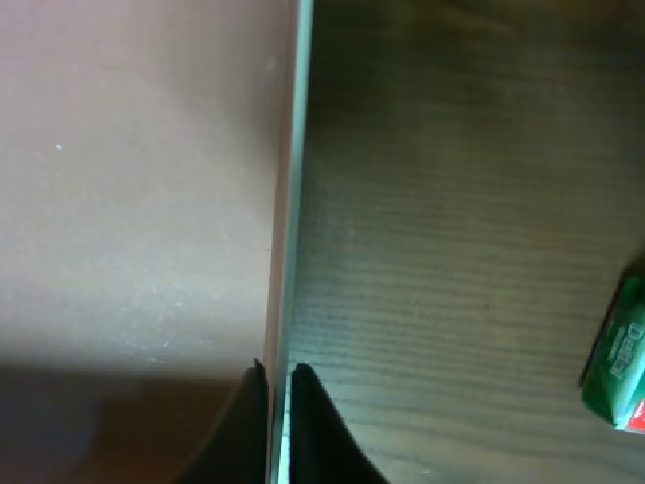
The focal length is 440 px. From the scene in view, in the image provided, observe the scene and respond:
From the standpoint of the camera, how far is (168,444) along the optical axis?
0.181 meters

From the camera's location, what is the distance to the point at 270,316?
16.1cm

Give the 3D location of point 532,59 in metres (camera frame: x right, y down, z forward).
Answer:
(0.075, -0.066, 0.164)

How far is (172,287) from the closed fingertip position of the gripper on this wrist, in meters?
0.088

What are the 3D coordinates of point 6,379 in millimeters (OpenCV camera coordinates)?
(-131, 57, 167)

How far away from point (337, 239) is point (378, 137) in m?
0.041

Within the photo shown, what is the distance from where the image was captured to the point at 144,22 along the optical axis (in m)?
0.146

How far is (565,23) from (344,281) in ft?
0.399

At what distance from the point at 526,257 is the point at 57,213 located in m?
0.182

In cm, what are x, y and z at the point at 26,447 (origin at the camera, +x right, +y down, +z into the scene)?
(-12.8, 8.9, 17.5)

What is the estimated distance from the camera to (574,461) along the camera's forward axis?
201 millimetres

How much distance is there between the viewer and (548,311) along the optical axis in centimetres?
18.5

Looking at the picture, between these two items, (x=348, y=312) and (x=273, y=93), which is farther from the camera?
(x=348, y=312)

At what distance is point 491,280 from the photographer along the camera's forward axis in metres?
0.180

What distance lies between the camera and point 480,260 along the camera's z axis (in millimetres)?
178

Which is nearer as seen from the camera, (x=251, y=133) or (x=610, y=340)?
(x=251, y=133)

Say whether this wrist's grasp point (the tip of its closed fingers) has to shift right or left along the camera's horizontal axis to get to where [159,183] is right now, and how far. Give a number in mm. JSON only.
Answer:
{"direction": "left", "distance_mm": 51}

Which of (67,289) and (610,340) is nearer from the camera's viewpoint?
(67,289)

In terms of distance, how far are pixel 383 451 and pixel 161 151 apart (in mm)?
154

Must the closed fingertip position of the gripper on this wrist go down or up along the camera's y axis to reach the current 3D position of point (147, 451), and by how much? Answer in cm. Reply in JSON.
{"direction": "down", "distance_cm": 5.6}

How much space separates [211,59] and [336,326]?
111 millimetres

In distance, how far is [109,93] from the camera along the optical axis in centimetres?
14.9

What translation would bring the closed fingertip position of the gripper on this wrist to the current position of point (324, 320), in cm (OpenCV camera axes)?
(1.0, -0.3, 8.1)

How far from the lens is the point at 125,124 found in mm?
152

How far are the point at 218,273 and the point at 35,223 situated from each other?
7.2cm
